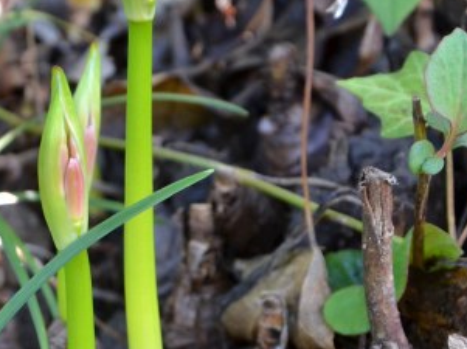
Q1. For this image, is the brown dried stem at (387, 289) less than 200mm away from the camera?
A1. nope

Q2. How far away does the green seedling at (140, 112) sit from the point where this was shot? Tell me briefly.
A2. The green seedling at (140, 112) sits 408mm from the camera.

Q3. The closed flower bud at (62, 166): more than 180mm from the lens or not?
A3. yep

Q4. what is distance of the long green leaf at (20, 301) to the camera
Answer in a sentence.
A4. From where the picture was taken, the long green leaf at (20, 301) is about 386mm away.

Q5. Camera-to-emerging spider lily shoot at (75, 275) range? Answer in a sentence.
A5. Looking through the camera, the emerging spider lily shoot at (75, 275) is about 397mm away.

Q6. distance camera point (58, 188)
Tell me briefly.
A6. The z-distance from the camera to point (58, 188) is 391mm.

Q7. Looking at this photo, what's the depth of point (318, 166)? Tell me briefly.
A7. Judging by eye, point (318, 166) is 526mm from the camera.

